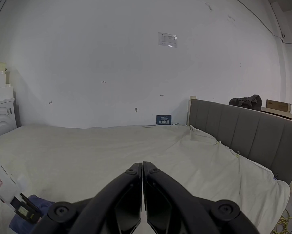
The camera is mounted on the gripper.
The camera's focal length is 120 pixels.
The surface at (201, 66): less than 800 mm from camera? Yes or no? No.
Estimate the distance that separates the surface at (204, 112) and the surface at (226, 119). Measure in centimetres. 27.4 cm.
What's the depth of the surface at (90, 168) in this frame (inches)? 19.1 in.
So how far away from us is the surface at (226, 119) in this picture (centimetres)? 67.3 cm.
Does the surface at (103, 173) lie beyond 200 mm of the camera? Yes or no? Yes.
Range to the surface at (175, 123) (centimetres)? 130.7 cm.
